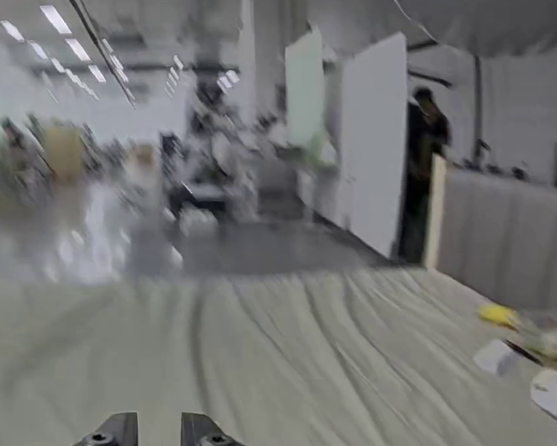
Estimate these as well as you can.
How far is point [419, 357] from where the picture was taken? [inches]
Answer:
Its depth is about 28.1 inches.
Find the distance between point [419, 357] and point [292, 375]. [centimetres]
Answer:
About 28.3 centimetres.
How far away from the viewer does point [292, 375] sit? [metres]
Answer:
That's 0.617 metres.
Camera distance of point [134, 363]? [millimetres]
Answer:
Point [134, 363] sits about 577 millimetres away.
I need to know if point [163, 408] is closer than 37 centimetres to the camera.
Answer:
no
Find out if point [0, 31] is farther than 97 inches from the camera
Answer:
yes
